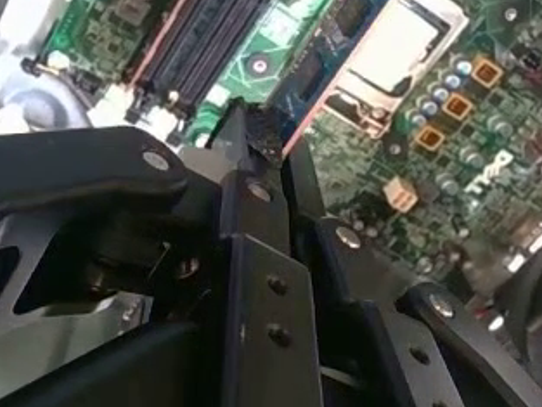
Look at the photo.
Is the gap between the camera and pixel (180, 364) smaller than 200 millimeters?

Yes.

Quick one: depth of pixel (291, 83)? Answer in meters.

0.162

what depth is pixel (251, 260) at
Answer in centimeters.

9.7

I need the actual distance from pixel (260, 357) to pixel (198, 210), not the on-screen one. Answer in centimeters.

4.3

